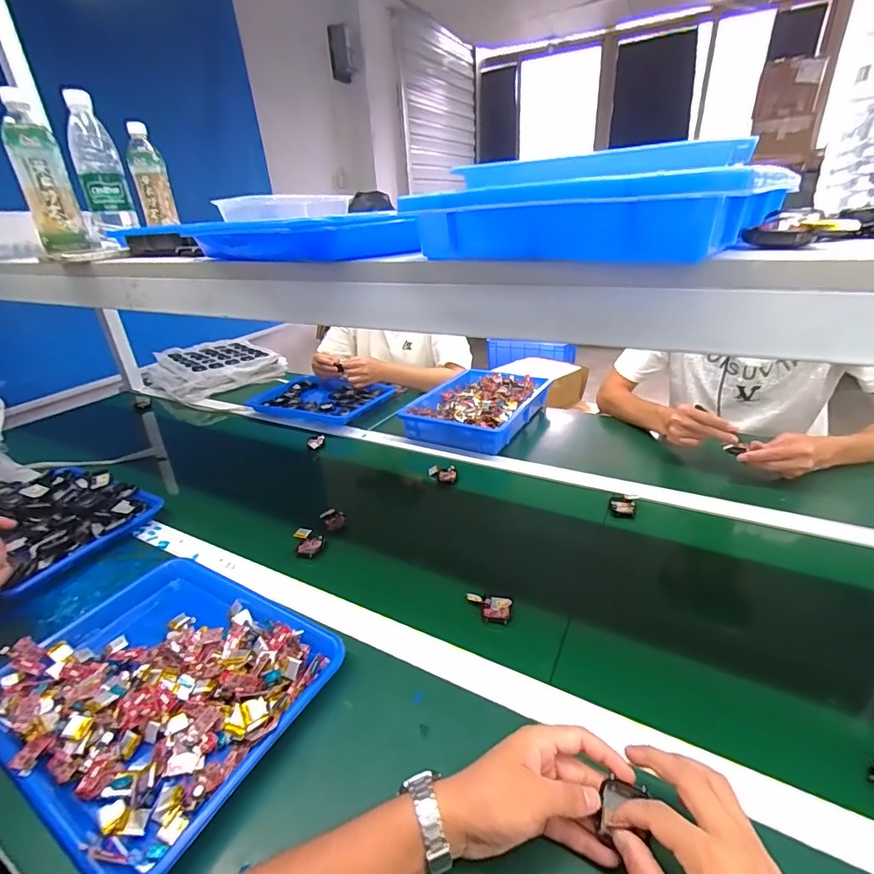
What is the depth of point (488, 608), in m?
0.562
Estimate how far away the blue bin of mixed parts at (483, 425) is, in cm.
108.5
